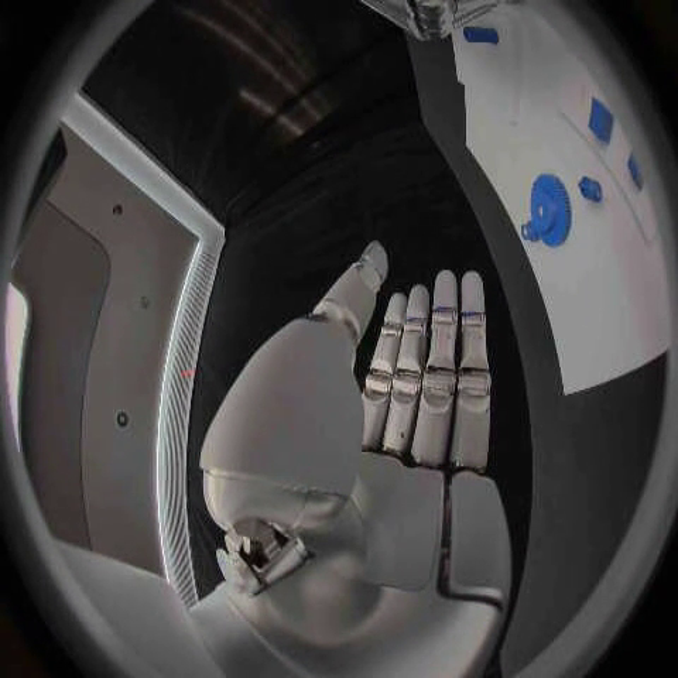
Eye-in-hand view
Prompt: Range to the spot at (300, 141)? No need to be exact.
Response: roughly 99cm

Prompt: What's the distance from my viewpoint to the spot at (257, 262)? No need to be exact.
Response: roughly 116cm

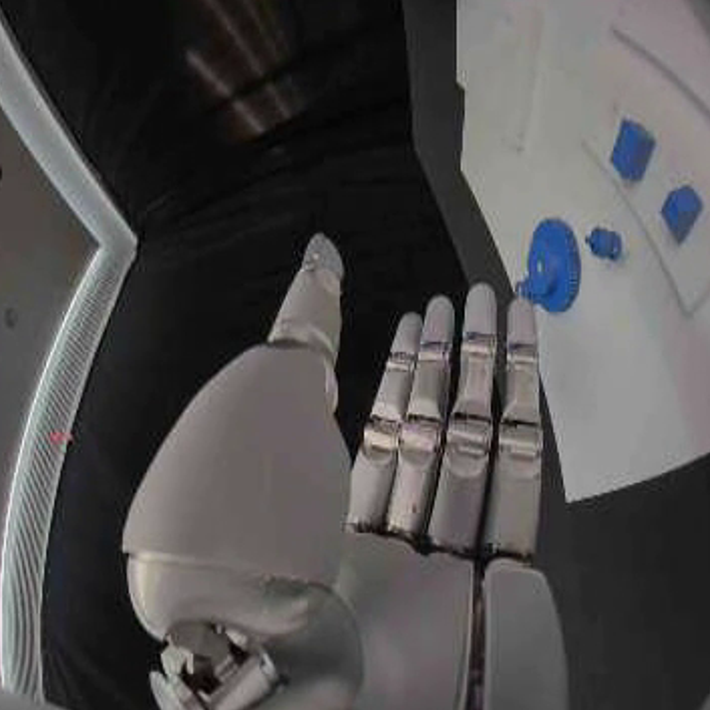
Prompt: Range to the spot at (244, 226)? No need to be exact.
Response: roughly 113cm

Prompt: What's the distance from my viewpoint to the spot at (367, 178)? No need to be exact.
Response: roughly 108cm

